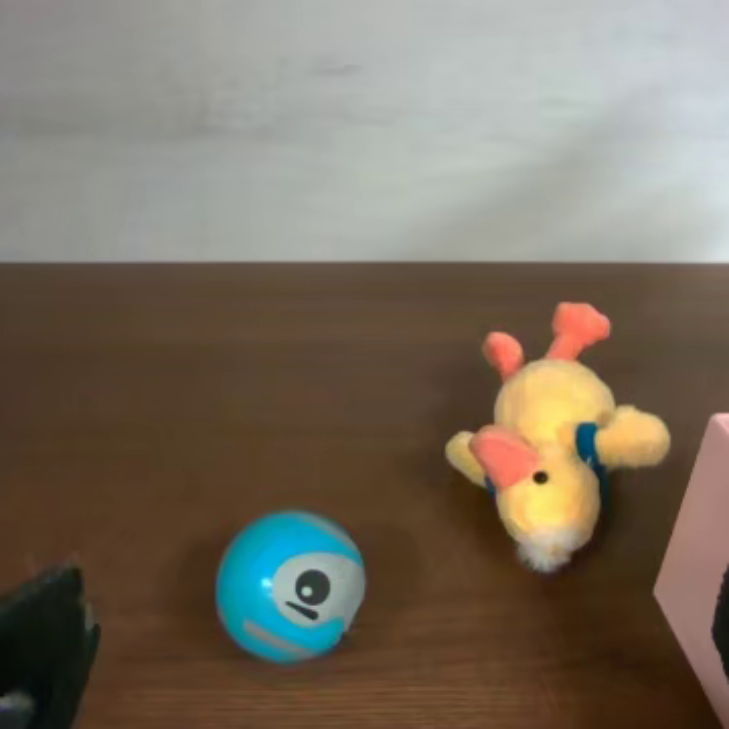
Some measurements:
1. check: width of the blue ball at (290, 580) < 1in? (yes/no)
no
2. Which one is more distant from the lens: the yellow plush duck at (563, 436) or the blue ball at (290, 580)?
yellow plush duck
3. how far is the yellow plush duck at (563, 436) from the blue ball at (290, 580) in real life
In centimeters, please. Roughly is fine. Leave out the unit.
15
